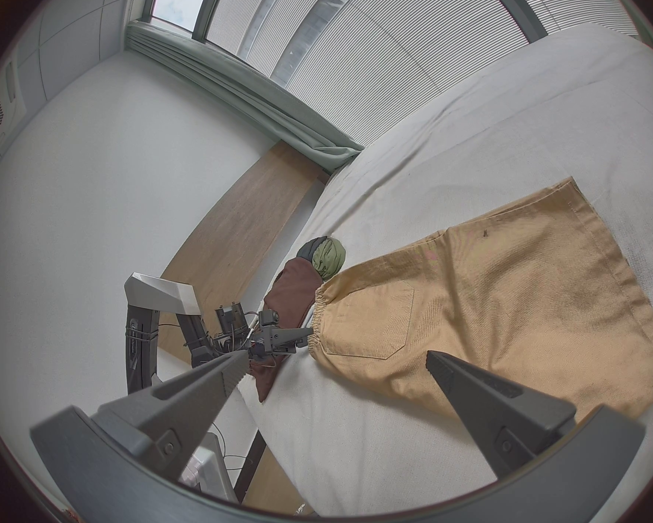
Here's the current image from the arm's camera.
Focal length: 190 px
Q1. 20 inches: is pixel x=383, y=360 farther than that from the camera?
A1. no

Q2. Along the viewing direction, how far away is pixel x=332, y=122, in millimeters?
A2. 1087 millimeters or so.

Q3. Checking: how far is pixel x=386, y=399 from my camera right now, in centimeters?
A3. Close to 20.8 centimeters.

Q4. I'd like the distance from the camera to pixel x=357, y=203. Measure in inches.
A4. That's 24.8 inches.

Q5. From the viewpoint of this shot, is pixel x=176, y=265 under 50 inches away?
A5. yes

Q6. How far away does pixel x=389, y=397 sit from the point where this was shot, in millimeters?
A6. 207 millimeters.

